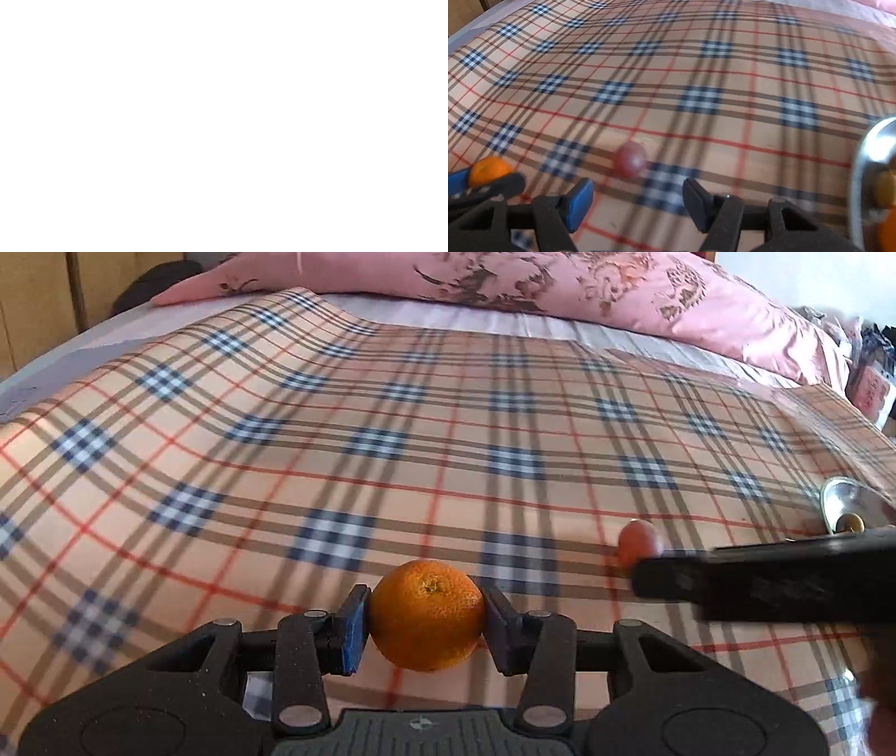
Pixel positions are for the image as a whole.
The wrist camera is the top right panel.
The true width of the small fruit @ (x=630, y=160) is 3.2 cm.
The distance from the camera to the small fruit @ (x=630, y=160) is 20.1 cm.
